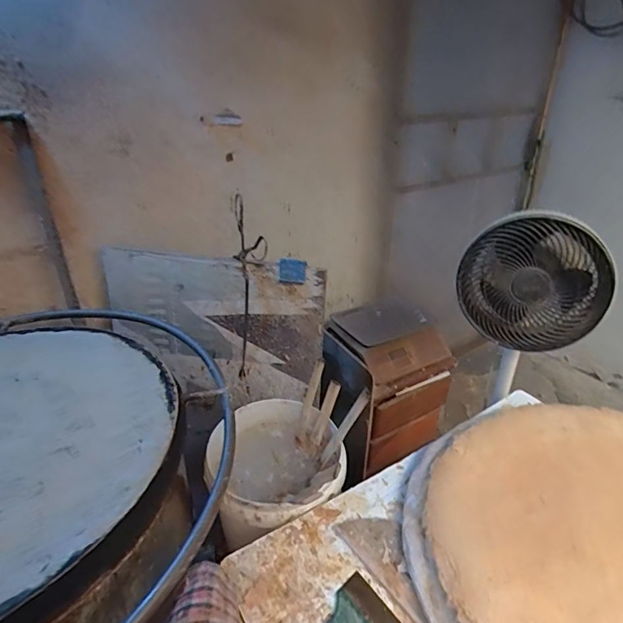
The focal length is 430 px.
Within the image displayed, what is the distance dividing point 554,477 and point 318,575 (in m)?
0.432

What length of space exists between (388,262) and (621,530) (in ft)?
4.109

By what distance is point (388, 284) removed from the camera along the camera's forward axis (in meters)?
1.816

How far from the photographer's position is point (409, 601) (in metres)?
0.637

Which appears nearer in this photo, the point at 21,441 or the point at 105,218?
the point at 21,441

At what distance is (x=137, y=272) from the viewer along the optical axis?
116.2cm

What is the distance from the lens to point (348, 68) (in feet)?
4.654

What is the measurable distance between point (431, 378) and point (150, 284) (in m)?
0.949

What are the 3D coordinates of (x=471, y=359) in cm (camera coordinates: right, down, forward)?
(84.9, 25.6, 228.1)

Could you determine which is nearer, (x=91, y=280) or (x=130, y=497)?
(x=130, y=497)

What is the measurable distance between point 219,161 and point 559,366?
191.4cm

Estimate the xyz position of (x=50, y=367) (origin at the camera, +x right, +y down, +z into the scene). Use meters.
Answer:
(-0.504, 0.107, 0.832)

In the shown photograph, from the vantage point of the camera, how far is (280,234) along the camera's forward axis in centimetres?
149.1

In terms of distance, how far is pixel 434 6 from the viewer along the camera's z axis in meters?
1.367

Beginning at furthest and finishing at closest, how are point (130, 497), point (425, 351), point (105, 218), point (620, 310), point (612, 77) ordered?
point (620, 310), point (612, 77), point (425, 351), point (105, 218), point (130, 497)

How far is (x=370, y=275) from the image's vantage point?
1.767 m

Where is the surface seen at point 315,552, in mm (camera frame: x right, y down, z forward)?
(7, 399, 712)

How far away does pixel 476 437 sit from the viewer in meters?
0.824

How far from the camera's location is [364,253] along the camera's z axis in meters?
1.724

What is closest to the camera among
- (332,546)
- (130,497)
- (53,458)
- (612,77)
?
(130,497)

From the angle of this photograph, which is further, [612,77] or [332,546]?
[612,77]

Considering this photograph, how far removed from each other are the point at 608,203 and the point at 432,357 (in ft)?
3.692

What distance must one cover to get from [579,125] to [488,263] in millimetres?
1385
